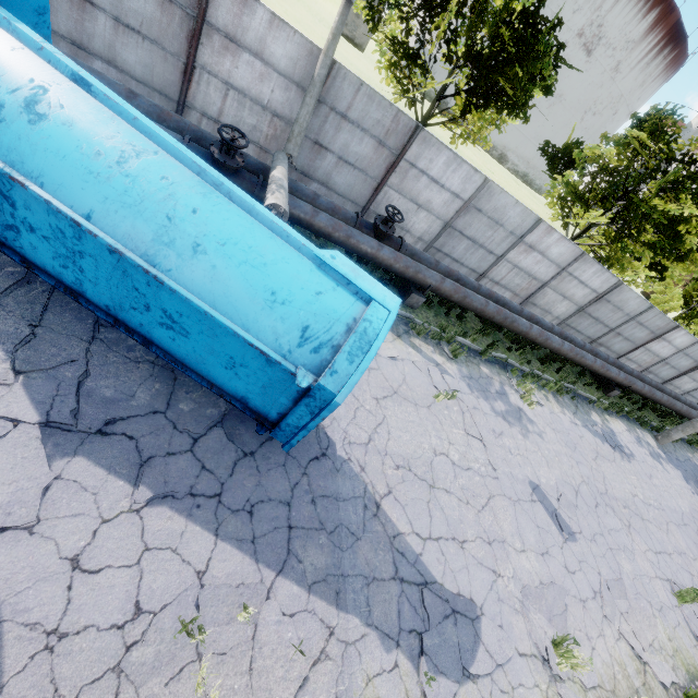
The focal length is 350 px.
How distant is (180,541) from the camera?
4184 millimetres

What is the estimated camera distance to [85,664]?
10.6 ft

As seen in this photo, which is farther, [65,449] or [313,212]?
[313,212]

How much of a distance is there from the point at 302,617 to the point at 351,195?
1087 cm

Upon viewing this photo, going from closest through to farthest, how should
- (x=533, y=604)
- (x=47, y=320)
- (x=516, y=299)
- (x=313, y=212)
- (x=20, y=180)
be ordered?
(x=20, y=180)
(x=47, y=320)
(x=533, y=604)
(x=313, y=212)
(x=516, y=299)

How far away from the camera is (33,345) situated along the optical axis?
4.57 m

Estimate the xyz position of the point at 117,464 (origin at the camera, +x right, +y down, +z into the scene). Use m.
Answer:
(-2.86, 1.42, 4.31)

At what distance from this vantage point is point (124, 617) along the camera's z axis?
11.6ft

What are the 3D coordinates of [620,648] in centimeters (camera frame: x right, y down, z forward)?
(549, 606, 707)

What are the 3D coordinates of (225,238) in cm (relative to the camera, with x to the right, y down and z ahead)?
(-141, -126, 398)

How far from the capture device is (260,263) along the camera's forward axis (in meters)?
4.04

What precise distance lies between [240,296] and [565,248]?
14107mm

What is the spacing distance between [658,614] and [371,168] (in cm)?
1396

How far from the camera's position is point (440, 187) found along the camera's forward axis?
1133 centimetres

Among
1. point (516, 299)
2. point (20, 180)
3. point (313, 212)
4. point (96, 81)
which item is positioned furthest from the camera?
point (516, 299)

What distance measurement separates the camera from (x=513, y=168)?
238 ft

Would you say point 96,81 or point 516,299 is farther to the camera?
point 516,299

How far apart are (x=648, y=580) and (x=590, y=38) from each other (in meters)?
82.1

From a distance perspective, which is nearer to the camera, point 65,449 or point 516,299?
point 65,449

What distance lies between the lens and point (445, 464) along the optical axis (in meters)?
7.57

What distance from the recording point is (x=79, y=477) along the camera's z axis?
4031mm

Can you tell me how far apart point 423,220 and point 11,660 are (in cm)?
1290

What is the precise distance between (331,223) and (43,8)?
5684mm
